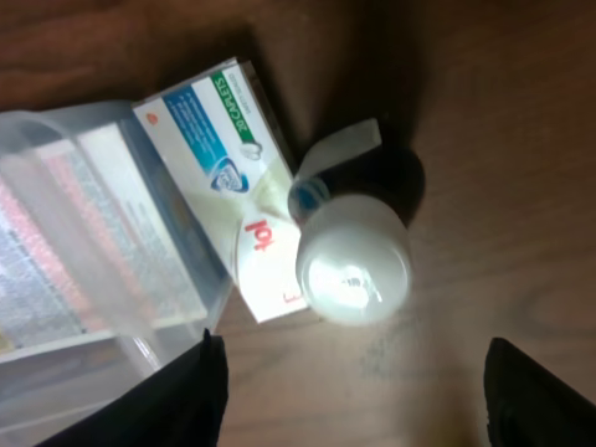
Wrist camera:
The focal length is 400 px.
Direction to move the gripper sideways, away from the container located at (98, 284): right.
Measured against the white cap located at (354, 260), the container located at (98, 284) falls to the left in the image.
